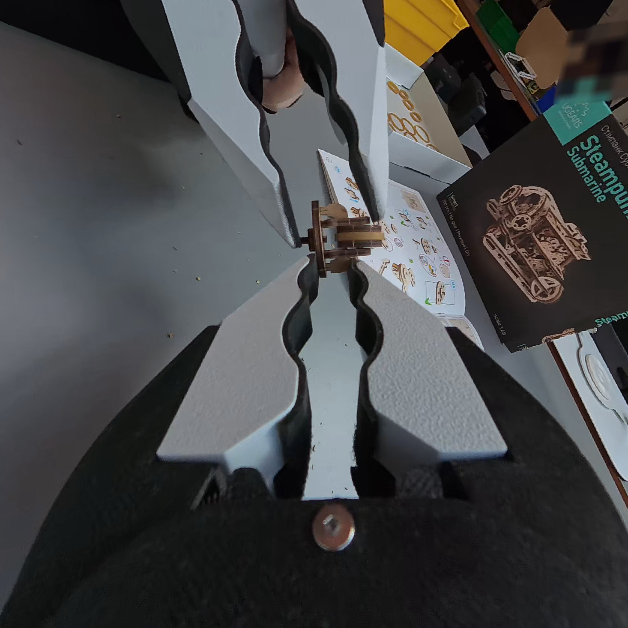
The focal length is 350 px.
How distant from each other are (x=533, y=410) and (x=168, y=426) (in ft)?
0.24

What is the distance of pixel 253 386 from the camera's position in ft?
0.26

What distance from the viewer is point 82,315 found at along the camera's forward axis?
15.1 centimetres

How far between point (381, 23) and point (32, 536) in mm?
212

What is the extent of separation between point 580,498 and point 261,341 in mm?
72

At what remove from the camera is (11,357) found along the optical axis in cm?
13.5

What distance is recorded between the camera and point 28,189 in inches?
6.18

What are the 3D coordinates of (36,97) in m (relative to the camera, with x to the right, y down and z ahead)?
(-0.135, -0.108, 0.173)

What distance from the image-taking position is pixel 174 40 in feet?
0.40

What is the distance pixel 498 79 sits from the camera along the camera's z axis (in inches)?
72.90

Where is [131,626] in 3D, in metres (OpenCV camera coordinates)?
(-0.021, 0.037, 0.046)

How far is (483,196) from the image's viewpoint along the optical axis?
0.35 metres

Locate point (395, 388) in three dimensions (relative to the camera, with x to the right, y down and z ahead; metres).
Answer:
(0.019, 0.016, 0.077)

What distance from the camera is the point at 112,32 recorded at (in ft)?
0.64

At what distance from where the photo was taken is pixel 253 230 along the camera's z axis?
8.65 inches
